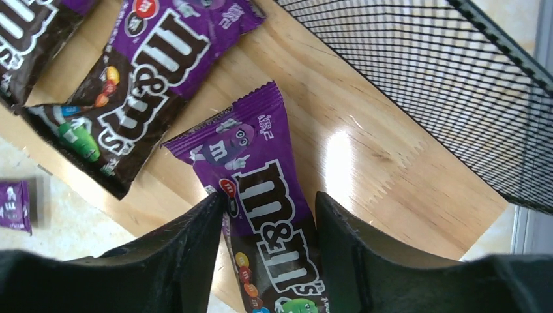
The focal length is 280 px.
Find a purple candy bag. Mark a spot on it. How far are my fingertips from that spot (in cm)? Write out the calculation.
Where the fingertips would meet: at (269, 197), depth ≈ 14.9 cm
Purple candy bag: at (14, 190), depth ≈ 31.4 cm
Forward = object depth - fingertip depth = 31.4 - 14.9 = 16.5 cm
Right of the fingertips ≈ -29.2 cm
Down from the fingertips ≈ 1.6 cm
Total distance = √(forward² + right² + down²) = √(16.5² + (-29.2)² + 1.6²) = 33.6 cm
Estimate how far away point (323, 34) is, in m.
0.143
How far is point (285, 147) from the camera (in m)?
0.134
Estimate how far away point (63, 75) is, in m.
0.148
